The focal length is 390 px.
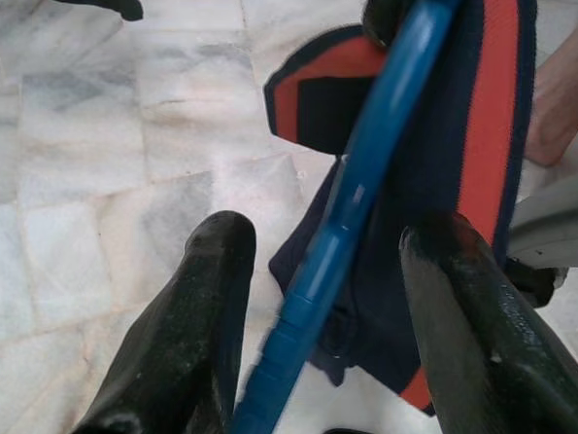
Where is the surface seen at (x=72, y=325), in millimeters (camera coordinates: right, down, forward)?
(-411, 206, 742)

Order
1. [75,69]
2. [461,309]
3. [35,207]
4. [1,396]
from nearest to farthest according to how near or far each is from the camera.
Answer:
[461,309] < [1,396] < [35,207] < [75,69]

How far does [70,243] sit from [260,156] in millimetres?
438

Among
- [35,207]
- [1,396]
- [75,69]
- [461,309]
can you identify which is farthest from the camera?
[75,69]

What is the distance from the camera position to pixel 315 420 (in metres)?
0.681

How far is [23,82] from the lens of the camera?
0.943 m

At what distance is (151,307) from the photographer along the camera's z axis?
0.237ft

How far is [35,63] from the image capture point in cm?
96.2

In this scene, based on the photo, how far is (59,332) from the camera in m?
0.737

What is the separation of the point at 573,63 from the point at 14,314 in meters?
1.206

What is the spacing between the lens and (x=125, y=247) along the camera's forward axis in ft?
2.629

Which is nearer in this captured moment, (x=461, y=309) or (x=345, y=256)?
(x=461, y=309)

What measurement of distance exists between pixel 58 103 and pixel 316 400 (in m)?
0.871

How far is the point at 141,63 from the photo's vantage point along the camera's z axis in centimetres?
97.0

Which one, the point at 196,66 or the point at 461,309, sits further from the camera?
the point at 196,66

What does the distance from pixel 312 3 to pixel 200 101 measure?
1.440 ft

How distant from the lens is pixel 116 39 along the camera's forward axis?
3.259ft

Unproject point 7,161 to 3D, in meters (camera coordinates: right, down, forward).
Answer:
(-0.622, -0.123, 0.869)

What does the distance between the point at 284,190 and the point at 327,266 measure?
74.8 centimetres

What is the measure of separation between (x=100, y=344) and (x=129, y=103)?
0.545 m

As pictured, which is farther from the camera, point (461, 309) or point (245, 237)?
point (245, 237)

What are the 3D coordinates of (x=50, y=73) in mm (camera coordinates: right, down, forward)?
(-580, -348, 954)

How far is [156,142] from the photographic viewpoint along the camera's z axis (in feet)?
2.928
